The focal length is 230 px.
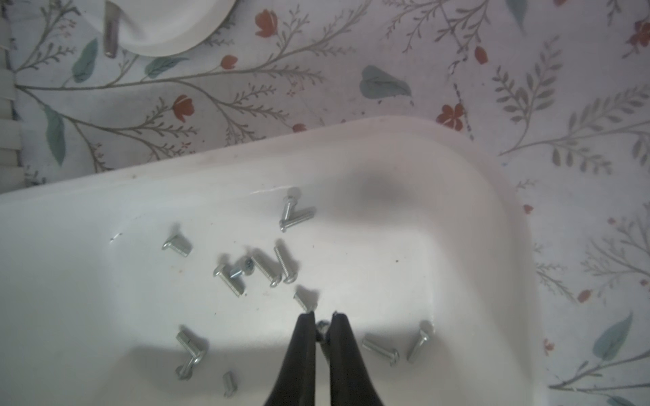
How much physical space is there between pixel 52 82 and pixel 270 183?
0.173 m

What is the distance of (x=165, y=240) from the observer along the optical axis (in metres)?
0.157

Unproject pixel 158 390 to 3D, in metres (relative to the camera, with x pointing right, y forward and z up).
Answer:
(-0.123, 0.171, -0.136)

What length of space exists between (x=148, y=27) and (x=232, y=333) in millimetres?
182

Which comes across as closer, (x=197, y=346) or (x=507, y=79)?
(x=507, y=79)

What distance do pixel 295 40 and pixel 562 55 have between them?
157 mm

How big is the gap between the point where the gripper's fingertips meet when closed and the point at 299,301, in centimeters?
5.9

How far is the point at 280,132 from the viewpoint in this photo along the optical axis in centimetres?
14.8

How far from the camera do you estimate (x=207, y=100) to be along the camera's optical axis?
0.151 m

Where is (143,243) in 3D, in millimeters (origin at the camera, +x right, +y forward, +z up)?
(-125, 159, -30)

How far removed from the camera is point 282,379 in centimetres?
6.2

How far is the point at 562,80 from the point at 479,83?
4.6 cm

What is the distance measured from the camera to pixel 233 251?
15.3cm

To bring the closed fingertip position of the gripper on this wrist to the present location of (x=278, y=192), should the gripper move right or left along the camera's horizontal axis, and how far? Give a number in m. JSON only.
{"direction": "left", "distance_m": 0.029}

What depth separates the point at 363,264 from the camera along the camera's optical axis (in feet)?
0.485

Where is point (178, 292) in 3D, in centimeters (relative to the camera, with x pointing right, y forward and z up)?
(-10.1, 16.0, -6.2)

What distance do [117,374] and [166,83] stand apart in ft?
0.650

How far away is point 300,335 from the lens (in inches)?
3.11

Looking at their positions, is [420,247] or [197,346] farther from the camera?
[197,346]

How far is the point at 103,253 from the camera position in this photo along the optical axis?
0.157 m

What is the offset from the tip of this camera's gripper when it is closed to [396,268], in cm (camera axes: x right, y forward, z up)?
(4.7, 5.1, 0.9)

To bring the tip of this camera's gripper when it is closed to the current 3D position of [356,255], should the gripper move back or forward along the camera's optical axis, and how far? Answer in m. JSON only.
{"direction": "forward", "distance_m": 0.053}

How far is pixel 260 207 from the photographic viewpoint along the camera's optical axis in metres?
0.148
